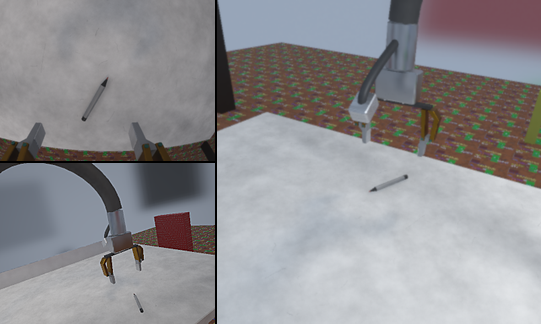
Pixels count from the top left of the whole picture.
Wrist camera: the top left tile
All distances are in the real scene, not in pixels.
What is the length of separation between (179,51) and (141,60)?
83 mm

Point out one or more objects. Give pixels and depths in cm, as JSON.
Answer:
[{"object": "pen", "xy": [94, 100], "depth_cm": 21.3}]

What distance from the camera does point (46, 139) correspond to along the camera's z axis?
256 millimetres

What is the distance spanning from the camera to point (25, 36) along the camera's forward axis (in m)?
0.16

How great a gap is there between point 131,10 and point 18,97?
0.897ft

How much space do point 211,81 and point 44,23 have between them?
38.7 cm

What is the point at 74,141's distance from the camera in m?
0.26

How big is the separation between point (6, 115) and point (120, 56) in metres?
0.30

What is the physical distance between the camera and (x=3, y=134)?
241mm

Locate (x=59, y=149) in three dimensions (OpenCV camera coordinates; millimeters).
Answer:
(-646, 931, 1340)

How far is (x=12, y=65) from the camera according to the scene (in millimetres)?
178

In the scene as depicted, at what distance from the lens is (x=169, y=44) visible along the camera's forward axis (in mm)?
196

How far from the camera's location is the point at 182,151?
167.3cm

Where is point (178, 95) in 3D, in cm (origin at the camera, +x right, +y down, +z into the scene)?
(16.2, 2.6, 23.9)

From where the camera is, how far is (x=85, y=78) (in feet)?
0.68
